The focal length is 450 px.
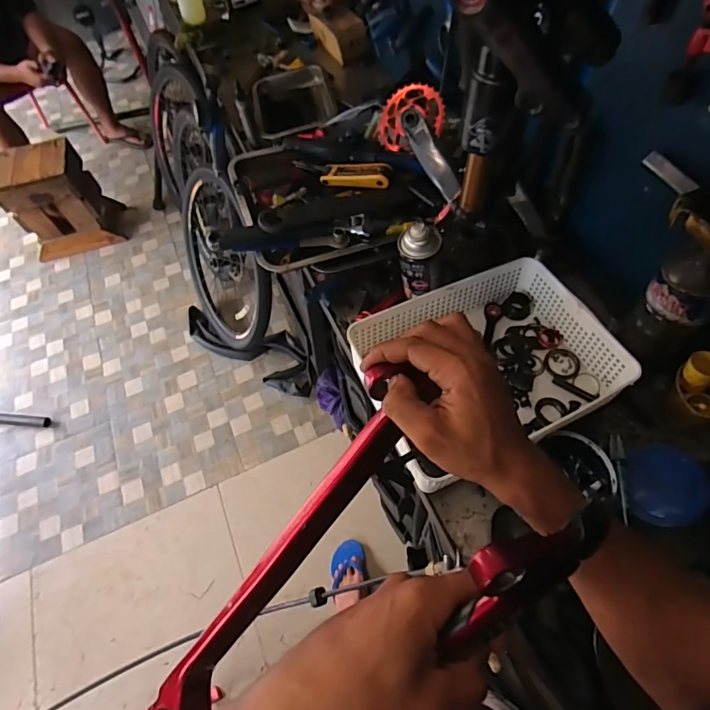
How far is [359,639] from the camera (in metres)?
0.257

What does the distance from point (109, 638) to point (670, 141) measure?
67.68 inches

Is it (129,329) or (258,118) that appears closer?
(258,118)

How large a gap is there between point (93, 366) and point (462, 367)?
1899 millimetres

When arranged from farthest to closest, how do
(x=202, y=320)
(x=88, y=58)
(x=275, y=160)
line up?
(x=88, y=58)
(x=202, y=320)
(x=275, y=160)

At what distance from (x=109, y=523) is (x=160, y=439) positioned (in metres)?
0.301

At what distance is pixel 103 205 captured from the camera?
7.057 ft

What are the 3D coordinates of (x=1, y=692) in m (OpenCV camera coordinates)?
(-0.967, 0.924, 1.280)

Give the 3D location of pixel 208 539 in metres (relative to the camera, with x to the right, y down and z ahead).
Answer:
(-0.470, 0.594, 1.482)

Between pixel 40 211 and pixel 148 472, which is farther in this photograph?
pixel 40 211

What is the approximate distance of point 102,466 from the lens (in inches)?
63.91

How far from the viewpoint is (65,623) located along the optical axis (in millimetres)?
1363

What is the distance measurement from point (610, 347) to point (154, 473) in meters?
1.497

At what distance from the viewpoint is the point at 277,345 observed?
5.788 feet

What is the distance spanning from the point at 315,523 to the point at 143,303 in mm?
1864

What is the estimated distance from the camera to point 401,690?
0.244 metres

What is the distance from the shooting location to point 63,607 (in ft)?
4.567

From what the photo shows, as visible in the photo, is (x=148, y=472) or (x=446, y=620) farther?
(x=148, y=472)

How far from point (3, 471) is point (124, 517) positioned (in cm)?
50.8

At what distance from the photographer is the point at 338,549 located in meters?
1.379

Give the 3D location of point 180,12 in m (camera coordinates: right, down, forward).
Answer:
(-0.536, -1.055, 1.374)

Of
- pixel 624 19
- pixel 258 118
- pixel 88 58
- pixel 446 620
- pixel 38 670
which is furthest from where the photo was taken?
pixel 88 58

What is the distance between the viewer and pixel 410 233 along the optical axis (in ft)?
2.032
